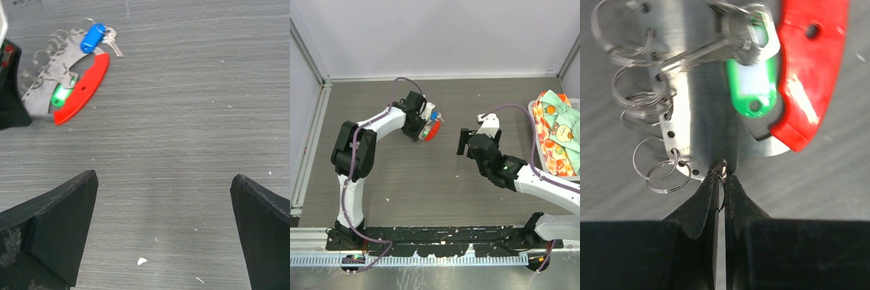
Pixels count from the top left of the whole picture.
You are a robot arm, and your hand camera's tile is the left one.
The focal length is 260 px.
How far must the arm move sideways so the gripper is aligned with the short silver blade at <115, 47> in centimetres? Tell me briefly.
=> About 6.9 cm left.
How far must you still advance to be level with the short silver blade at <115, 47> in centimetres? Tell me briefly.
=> 25.7 cm.
